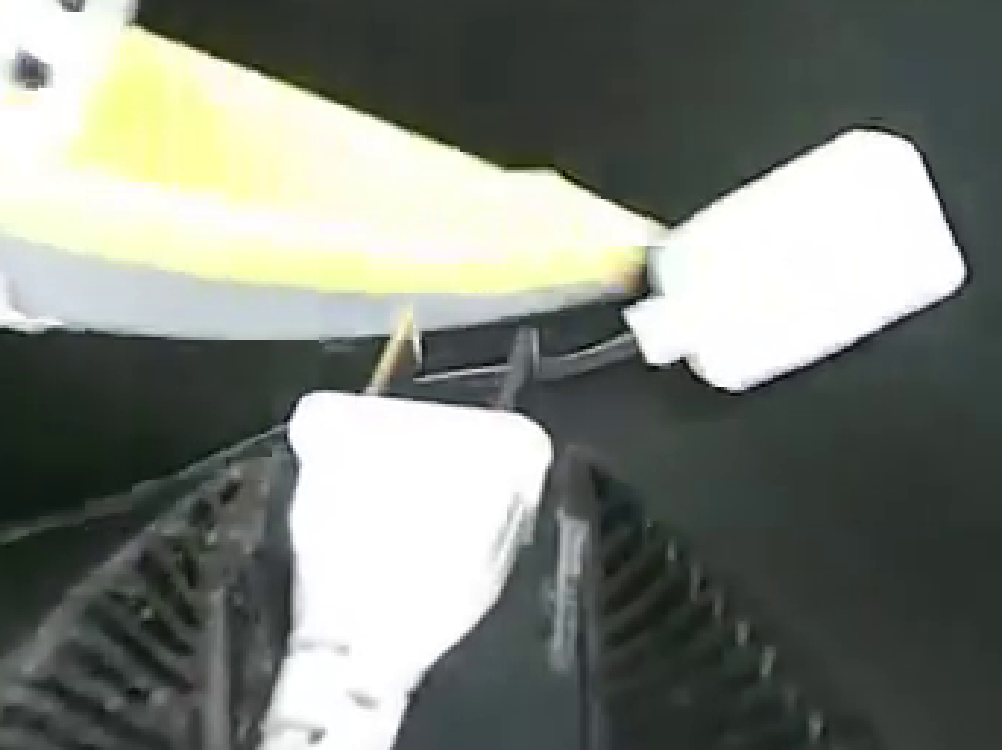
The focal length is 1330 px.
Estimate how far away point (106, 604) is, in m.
0.107
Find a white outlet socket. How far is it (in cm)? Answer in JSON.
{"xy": [801, 259], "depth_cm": 23.3}
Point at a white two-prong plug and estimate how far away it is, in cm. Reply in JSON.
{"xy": [396, 531], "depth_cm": 12.7}
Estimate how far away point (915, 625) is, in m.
0.270
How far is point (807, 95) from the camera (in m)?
0.248
